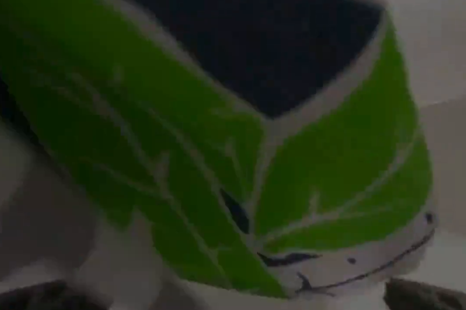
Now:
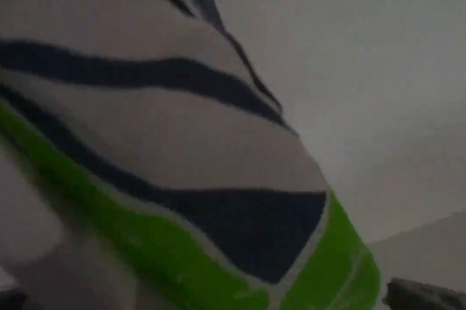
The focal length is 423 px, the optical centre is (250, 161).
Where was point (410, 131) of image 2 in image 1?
[428, 3]
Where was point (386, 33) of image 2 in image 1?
out of view
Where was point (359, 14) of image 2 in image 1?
out of view
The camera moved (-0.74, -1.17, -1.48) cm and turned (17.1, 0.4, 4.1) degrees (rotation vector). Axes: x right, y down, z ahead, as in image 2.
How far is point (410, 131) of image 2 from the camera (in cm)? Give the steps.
Match in image 1: (428, 3)
Lens distortion: too large to triangulate
Estimated depth ~ 52.2 cm
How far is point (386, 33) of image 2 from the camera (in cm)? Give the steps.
Match in image 1: out of view, so can't triangulate
Estimated depth ~ 46.3 cm
